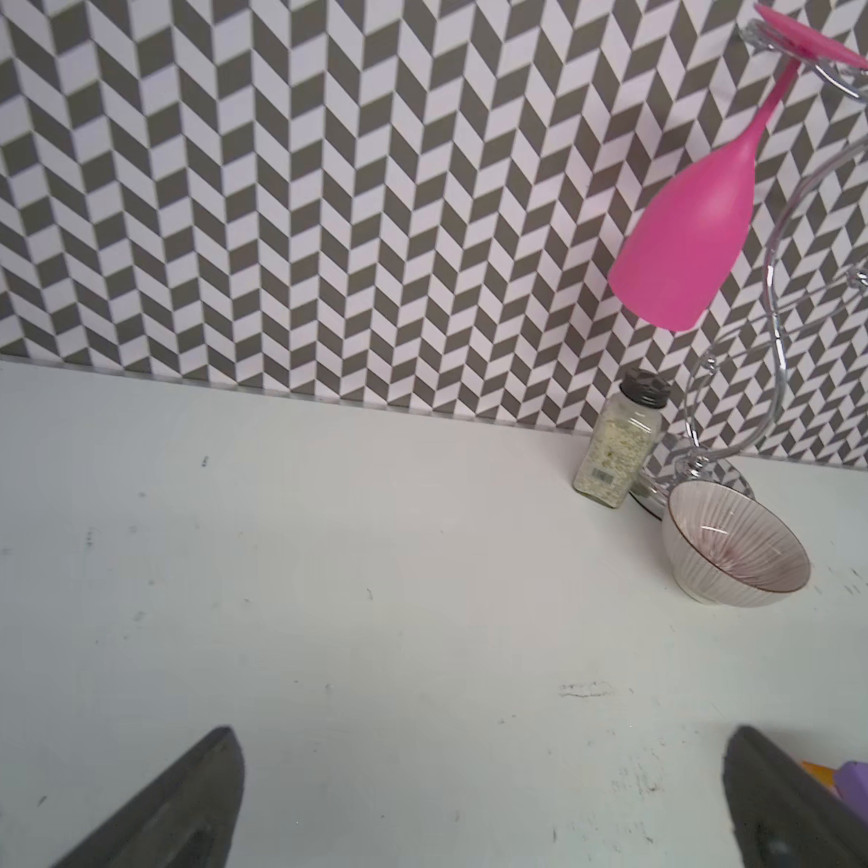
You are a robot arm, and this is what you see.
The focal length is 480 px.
**depth of the ribbed bowl near (740, 558)
Give it in metres. Digits only.**
0.424

**how wide is the ribbed bowl near (740, 558), more than 0.15 meters? (Y/N)**
N

